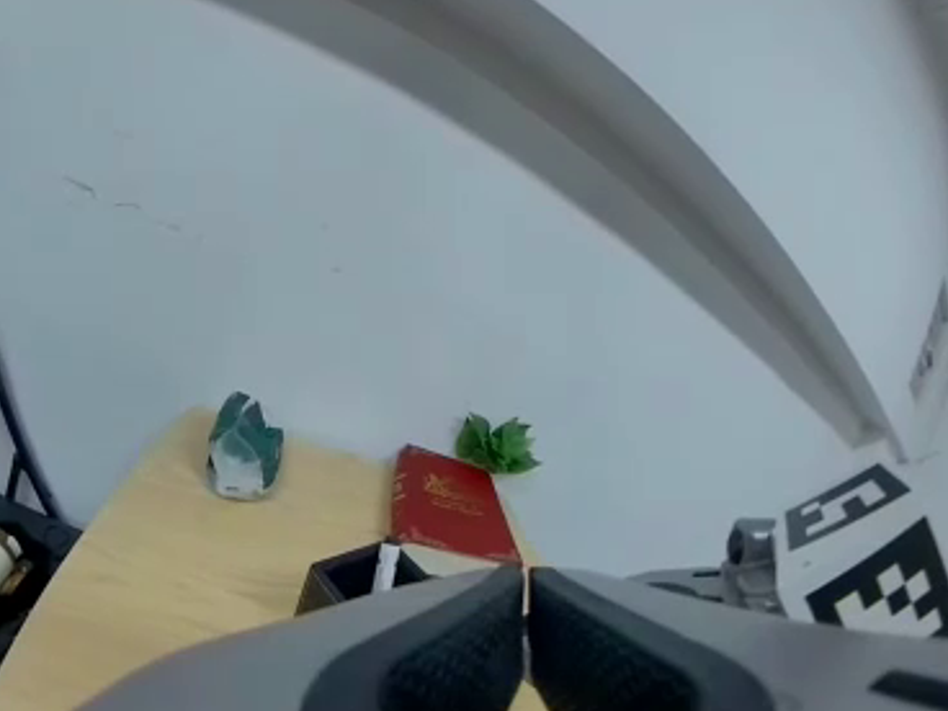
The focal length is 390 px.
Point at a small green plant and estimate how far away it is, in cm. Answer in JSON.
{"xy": [488, 446], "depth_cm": 74.1}
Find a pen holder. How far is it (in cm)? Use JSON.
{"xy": [328, 575], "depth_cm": 27.0}
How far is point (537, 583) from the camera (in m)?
0.099
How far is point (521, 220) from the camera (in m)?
0.663
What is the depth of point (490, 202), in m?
0.631
